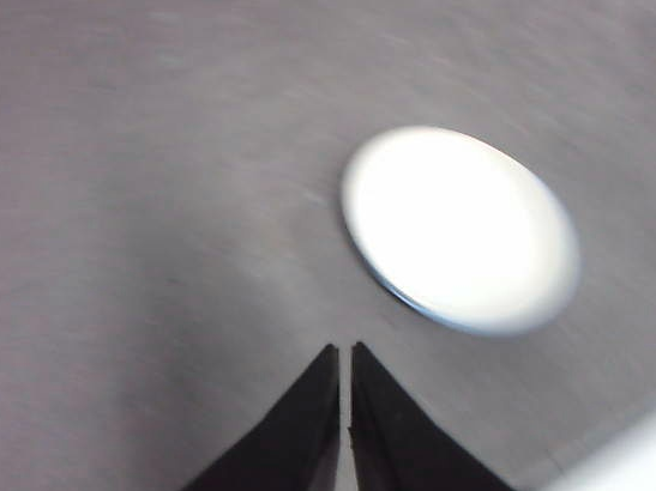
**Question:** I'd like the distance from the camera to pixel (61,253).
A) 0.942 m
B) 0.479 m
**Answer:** B) 0.479 m

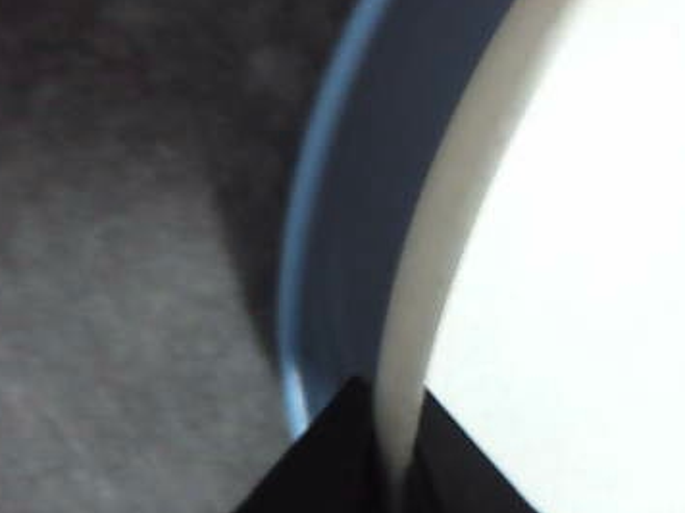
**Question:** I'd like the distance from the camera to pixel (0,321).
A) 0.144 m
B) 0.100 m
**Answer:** A) 0.144 m

